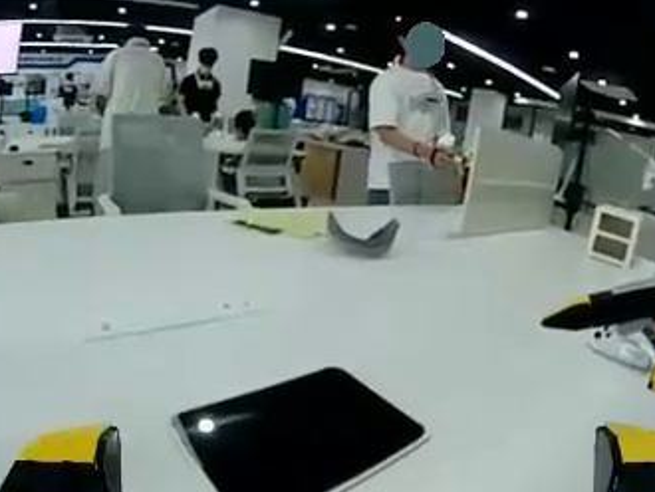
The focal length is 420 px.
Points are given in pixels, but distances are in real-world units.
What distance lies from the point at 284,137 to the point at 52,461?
3419 millimetres

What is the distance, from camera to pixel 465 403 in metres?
0.473

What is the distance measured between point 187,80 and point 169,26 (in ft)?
10.317

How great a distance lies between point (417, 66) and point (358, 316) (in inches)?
57.76

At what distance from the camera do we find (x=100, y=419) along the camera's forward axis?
361 millimetres

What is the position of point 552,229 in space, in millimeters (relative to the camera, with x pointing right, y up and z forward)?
(1001, 76, 1679)

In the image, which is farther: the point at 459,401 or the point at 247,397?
the point at 459,401

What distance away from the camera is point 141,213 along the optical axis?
1.607 meters

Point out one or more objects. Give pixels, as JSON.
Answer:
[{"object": "mirror", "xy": [298, 441]}]

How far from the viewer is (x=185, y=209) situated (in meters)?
1.758

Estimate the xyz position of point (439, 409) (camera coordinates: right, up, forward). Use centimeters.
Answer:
(13.2, -19.4, 45.9)

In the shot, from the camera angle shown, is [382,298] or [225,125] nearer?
[382,298]

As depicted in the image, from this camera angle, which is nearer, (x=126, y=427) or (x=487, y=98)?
(x=126, y=427)

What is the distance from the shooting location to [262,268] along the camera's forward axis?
0.828 m

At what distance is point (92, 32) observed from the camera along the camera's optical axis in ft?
18.859

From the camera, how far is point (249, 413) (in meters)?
0.413

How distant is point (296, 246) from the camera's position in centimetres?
98.5

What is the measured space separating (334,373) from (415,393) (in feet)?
0.343
